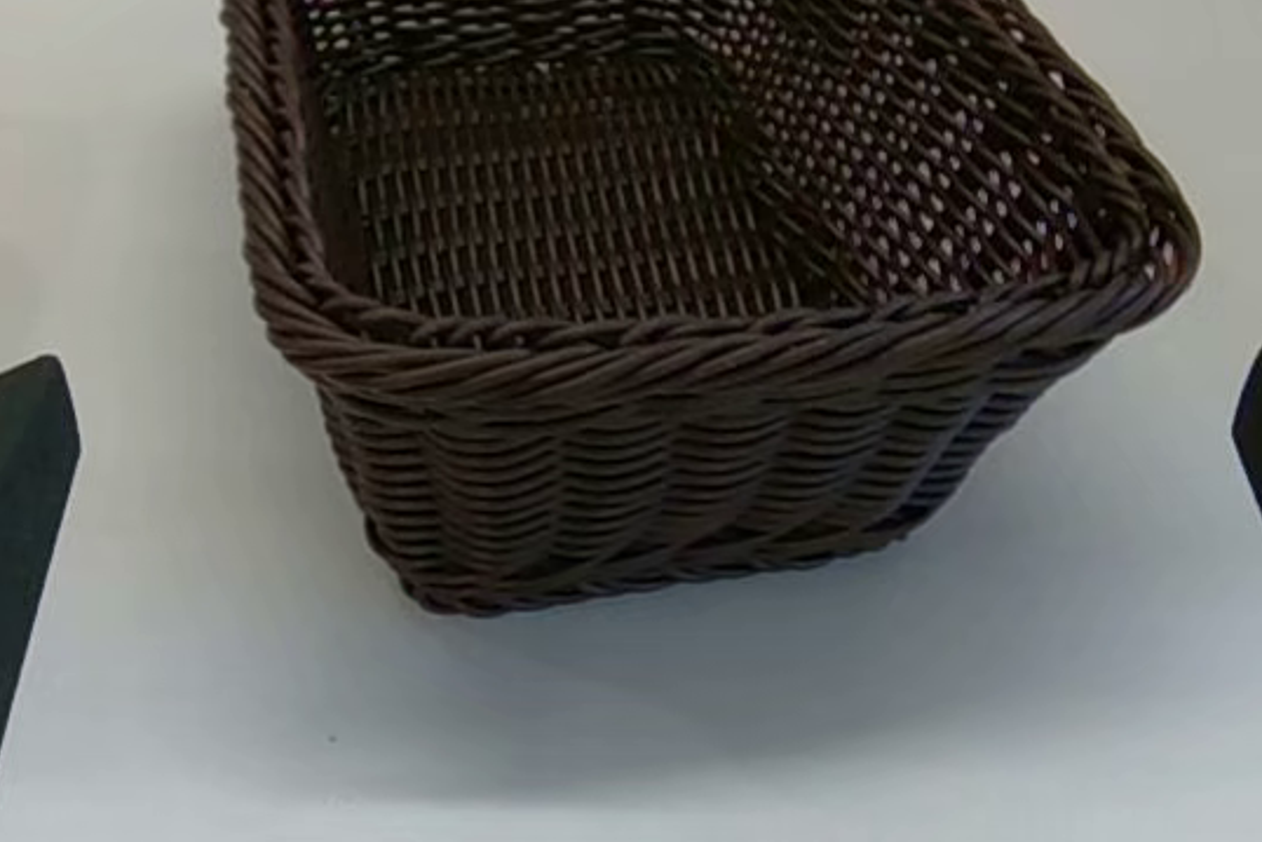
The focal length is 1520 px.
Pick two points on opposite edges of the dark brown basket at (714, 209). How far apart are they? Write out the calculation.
Physical size ≈ 21.4 cm
Edge pixels: (245, 222), (1110, 102)
Size in the image = sqrt((1110 - 245)^2 + (222 - 102)^2) = 873 px
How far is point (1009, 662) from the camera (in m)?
0.37
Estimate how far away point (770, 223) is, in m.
0.50
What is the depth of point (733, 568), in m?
0.39
